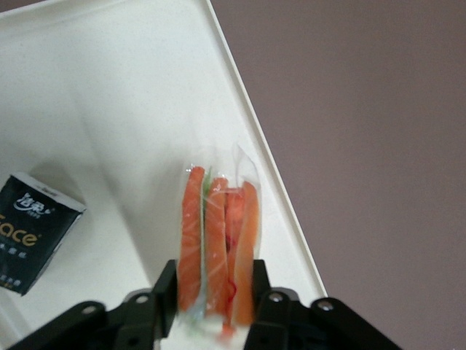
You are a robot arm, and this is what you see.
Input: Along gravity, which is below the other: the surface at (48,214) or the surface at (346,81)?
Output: The surface at (346,81)
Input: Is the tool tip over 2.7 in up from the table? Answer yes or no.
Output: Yes
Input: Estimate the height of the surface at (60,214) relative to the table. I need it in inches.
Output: Around 1.1 in
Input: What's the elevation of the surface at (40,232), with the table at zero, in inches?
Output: Around 1.2 in
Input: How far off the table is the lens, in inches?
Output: Around 10.3 in
